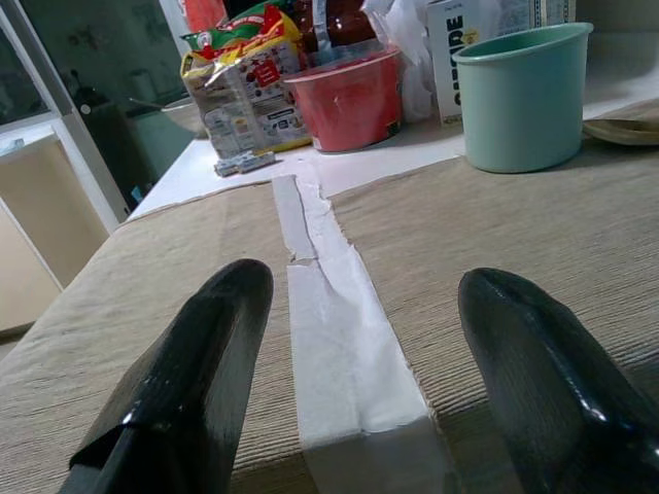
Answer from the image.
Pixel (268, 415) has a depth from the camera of 15 cm.
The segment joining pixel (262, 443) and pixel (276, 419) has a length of 1 cm.
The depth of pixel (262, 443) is 14 cm.
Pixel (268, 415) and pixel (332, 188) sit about 23 cm from each other.
